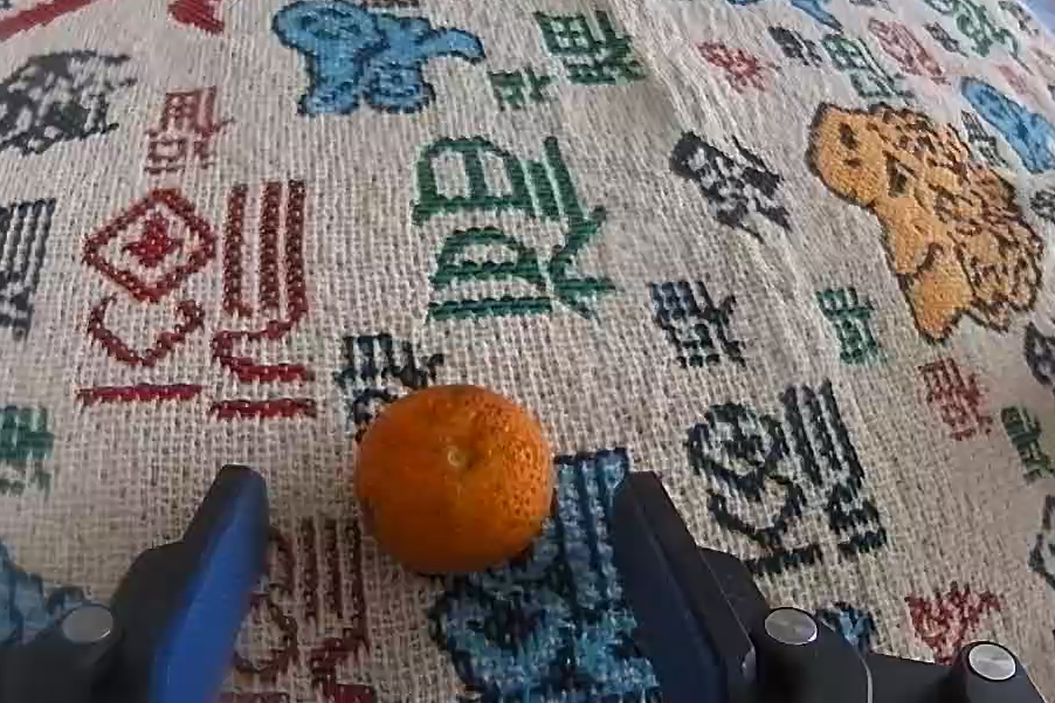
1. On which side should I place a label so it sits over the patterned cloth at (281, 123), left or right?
Left.
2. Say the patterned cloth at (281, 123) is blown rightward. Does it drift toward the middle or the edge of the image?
The middle.
